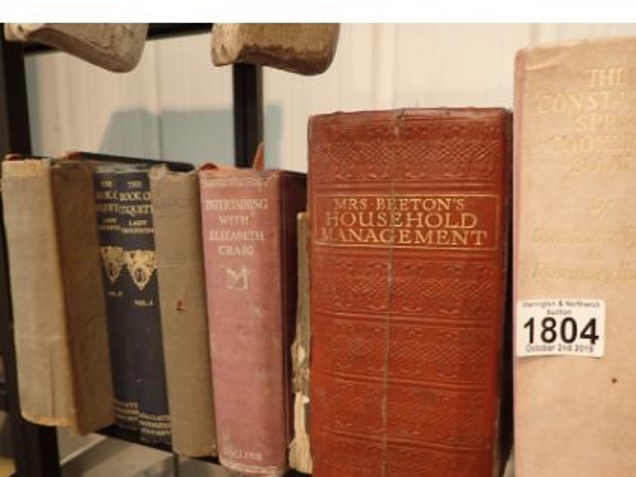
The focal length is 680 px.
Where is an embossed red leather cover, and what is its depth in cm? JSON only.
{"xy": [407, 309], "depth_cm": 36.2}
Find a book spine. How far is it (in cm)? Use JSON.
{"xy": [604, 259], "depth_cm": 32.6}
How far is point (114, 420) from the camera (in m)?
0.487
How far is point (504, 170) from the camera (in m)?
0.340
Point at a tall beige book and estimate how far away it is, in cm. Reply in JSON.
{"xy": [184, 312], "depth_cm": 43.4}
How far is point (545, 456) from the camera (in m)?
0.348
